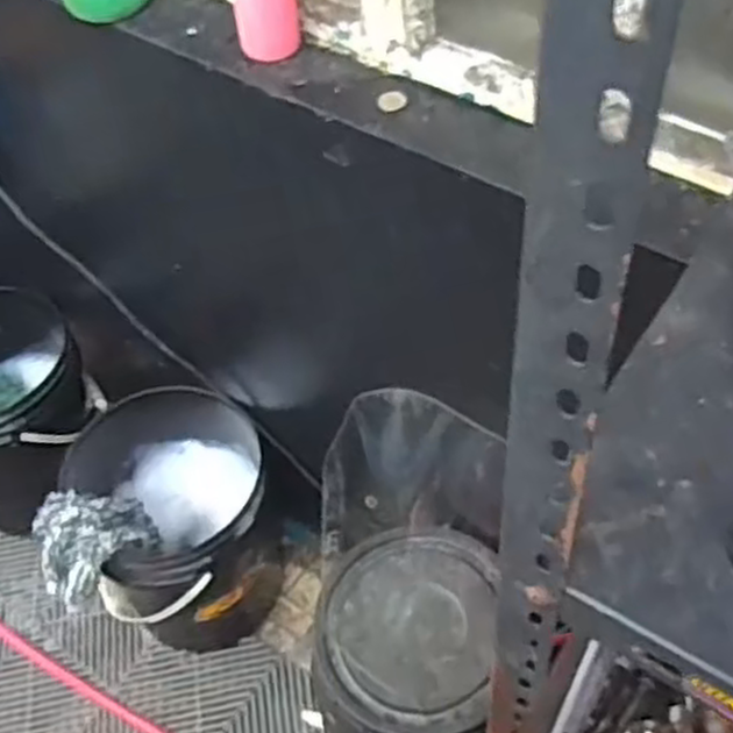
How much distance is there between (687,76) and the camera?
63.7 centimetres

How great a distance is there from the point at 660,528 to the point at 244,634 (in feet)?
4.197

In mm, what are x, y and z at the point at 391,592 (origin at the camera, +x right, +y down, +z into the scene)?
(31, 277, 1125)

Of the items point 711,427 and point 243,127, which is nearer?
point 711,427

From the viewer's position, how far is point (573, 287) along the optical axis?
0.228 meters

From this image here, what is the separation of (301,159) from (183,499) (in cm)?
80.9

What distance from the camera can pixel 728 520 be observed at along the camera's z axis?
0.366m

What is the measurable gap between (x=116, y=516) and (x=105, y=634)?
408 millimetres

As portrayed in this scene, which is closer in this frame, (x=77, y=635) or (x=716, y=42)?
(x=716, y=42)

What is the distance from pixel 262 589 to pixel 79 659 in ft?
1.097

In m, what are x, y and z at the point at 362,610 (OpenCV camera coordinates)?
(-0.004, 0.297, 1.122)

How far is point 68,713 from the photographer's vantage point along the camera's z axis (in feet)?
5.033

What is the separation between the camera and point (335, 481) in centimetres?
115.2

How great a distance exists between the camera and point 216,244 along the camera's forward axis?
3.667 feet

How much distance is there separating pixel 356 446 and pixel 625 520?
77.3 centimetres

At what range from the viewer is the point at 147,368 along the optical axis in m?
1.565

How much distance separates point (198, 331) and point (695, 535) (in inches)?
40.20

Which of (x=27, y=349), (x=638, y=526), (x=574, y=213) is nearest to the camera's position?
(x=574, y=213)

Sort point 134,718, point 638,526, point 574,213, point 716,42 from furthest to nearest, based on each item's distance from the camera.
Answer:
1. point 134,718
2. point 716,42
3. point 638,526
4. point 574,213

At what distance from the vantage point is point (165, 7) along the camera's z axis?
85.8cm

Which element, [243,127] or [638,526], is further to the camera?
[243,127]

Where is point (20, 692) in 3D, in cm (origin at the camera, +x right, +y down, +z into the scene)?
(-57.9, 54.5, 155.5)

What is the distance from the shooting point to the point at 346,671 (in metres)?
1.106
